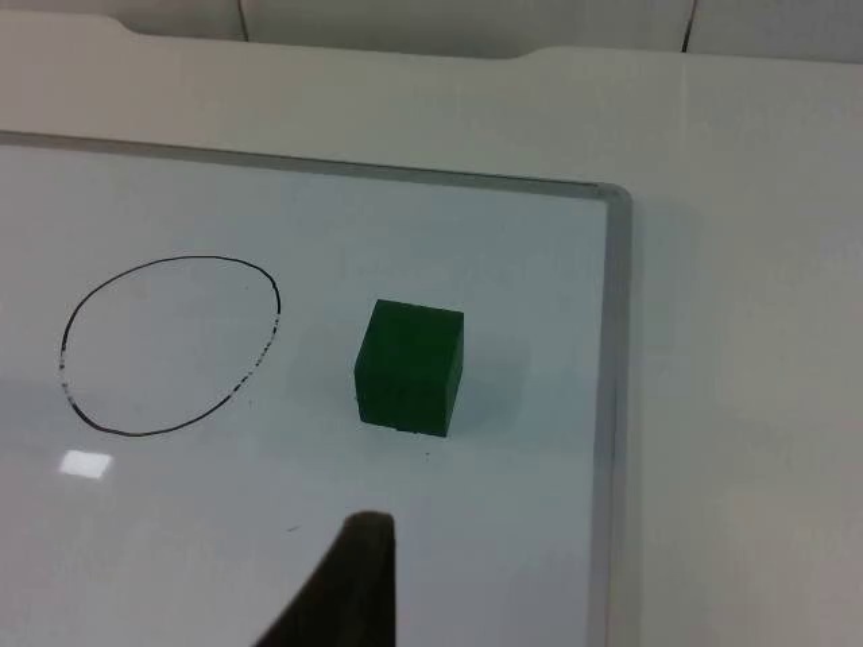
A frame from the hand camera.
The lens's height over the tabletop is 362 mm.
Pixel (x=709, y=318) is 0 mm above the tabletop.
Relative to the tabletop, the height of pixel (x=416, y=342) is 52 mm.
